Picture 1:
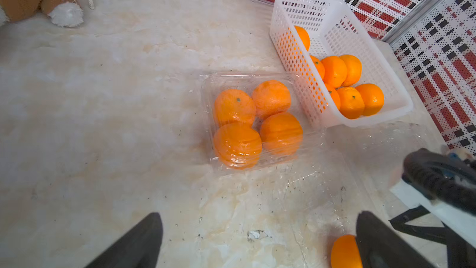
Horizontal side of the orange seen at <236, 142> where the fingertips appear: right
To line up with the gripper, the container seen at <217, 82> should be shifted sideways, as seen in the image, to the right.
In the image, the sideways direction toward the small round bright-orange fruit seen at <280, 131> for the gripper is right.
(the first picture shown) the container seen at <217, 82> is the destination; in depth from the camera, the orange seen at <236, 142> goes farther
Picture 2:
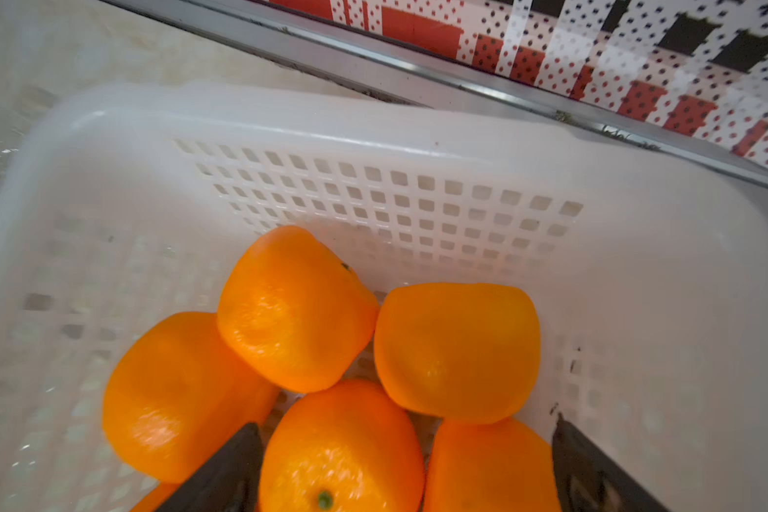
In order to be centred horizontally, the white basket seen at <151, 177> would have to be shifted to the right.
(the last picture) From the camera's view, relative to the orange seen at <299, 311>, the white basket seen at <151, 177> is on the left.
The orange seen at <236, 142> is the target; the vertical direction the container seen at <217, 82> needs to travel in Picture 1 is down.
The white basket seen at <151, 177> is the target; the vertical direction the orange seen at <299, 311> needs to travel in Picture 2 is up.
